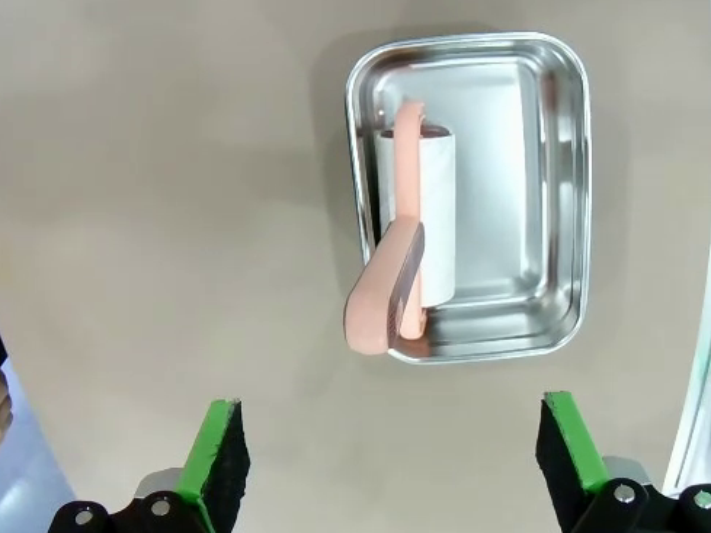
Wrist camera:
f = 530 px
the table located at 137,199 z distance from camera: 14 in
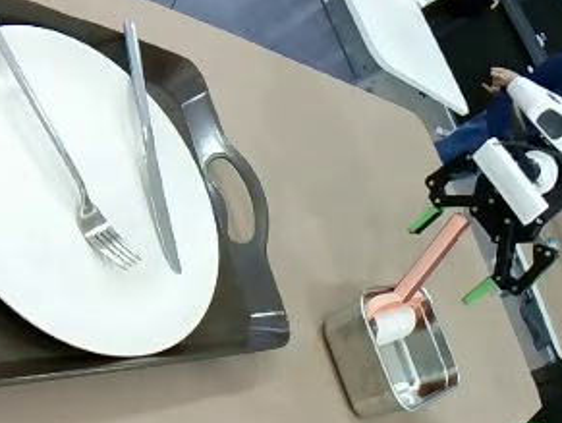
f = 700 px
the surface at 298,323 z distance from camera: 26 in
